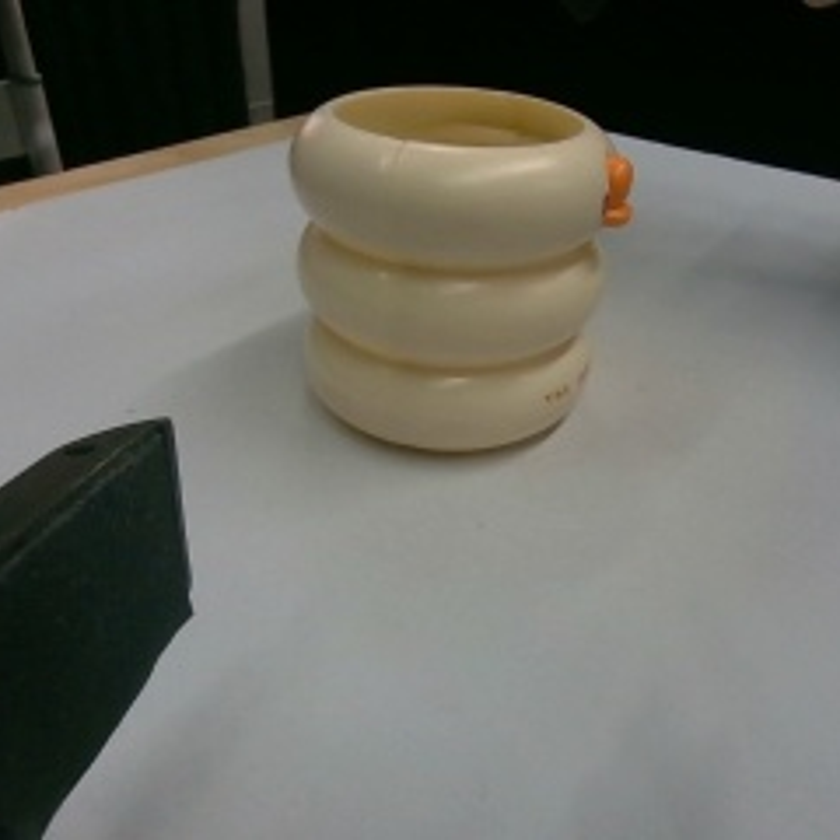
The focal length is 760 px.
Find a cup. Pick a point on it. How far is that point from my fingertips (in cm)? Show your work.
Where the fingertips would meet: pixel (551, 470), depth ~ 11.4 cm
Cup: pixel (449, 264), depth ~ 21.4 cm
Ahead = object depth - fingertip depth = 21.4 - 11.4 = 10.0 cm
Right of the fingertips ~ -2.0 cm
Down from the fingertips ~ -5.1 cm
Total distance = sqrt(ahead**2 + right**2 + down**2) = sqrt(10.0**2 + (-2.0)**2 + (-5.1)**2) = 11.4 cm
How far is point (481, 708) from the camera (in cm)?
18.0
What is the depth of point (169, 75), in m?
2.11
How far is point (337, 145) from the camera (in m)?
0.21
